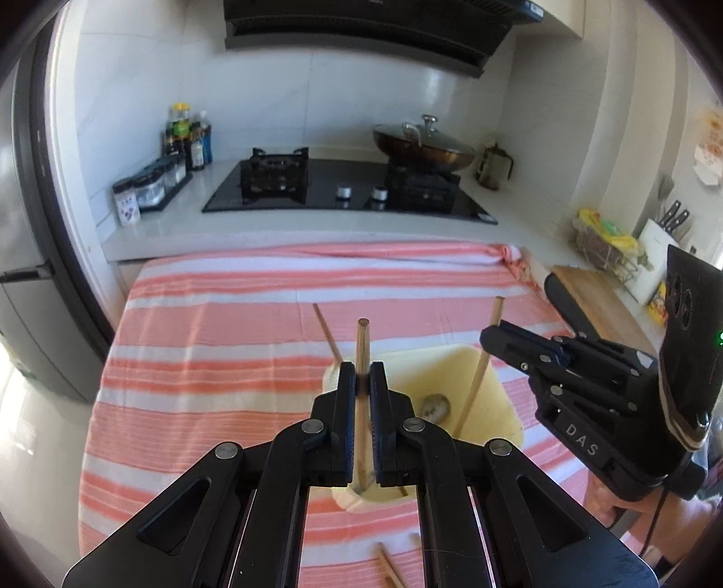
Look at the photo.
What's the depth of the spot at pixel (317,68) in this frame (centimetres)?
Around 70.9 cm
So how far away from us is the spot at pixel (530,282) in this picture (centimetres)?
Around 58.8 cm
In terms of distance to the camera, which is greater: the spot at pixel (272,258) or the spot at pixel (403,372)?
The spot at pixel (272,258)
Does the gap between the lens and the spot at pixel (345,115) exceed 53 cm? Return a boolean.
True
